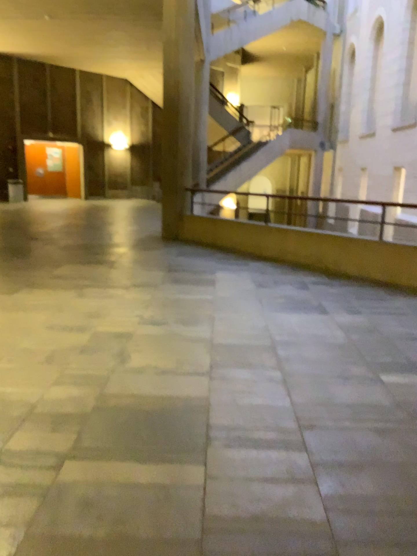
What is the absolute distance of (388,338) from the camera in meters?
3.62

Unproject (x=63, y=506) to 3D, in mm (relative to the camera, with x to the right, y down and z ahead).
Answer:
(-528, 855, 1704)

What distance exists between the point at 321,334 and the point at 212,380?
1232 millimetres

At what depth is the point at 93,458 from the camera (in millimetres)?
1995

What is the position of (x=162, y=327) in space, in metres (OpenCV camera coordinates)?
(-0.35, 0.44, 3.64)

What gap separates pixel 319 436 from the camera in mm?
2213

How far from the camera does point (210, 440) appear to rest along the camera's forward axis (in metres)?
2.14

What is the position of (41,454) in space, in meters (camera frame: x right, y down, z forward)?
(-0.72, 0.79, 2.02)

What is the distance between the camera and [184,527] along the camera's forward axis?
1.62 meters

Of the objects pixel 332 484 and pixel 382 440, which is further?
pixel 382 440

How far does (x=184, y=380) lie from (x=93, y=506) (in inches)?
43.8

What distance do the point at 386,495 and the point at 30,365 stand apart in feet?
7.03

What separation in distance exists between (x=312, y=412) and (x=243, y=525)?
0.91 metres

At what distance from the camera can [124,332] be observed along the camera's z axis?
3.52 meters

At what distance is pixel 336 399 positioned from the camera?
102 inches

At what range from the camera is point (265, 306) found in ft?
14.3

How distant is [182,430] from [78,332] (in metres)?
1.56

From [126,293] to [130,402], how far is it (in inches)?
86.1

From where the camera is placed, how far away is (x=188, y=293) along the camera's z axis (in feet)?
15.4
